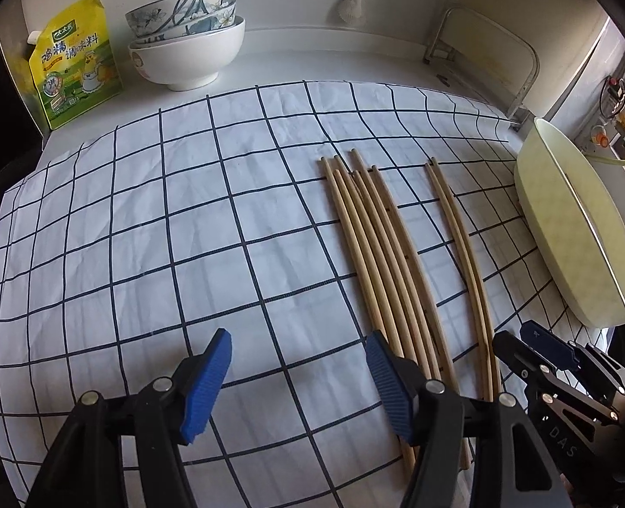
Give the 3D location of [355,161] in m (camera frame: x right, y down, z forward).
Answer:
(0.036, -0.078, 0.211)

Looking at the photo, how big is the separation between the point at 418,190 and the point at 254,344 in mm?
175

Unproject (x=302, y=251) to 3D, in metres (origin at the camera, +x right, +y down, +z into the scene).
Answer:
(-0.006, -0.002, 0.165)

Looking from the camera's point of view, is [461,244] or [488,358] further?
[461,244]

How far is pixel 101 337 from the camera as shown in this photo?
4.68 inches

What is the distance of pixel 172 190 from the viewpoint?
173 mm

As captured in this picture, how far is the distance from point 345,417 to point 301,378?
0.110ft

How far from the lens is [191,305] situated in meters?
0.14

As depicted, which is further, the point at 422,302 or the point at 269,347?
the point at 422,302

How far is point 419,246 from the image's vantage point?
0.18m

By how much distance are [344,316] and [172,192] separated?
0.486ft

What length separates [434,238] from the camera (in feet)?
0.61

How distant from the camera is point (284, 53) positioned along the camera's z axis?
1.041 ft

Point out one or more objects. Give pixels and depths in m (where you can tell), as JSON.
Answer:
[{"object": "tray", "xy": [576, 245]}, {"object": "yellow seasoning pouch", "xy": [73, 64]}, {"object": "checked cloth", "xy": [170, 236], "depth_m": 0.156}, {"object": "metal rack", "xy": [485, 51]}]

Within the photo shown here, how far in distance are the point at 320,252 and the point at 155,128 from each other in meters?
0.18

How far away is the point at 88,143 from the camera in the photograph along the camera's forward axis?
175 mm

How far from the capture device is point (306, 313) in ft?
0.48

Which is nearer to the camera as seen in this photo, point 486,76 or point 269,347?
point 269,347
